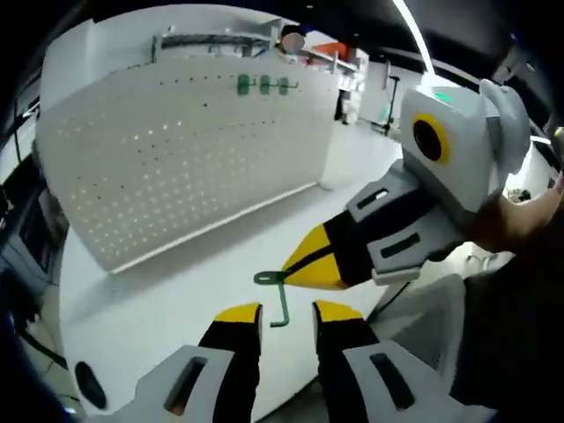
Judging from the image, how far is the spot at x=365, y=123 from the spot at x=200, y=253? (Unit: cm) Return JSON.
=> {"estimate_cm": 226.0}
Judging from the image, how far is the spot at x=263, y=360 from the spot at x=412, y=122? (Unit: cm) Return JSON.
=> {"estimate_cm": 32.5}
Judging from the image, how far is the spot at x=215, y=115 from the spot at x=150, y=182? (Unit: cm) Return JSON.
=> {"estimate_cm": 17.2}
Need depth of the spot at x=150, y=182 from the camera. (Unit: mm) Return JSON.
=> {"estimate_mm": 272}
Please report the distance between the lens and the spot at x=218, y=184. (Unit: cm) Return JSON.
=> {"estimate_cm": 38.5}
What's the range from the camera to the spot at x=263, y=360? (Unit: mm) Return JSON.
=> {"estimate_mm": 223}
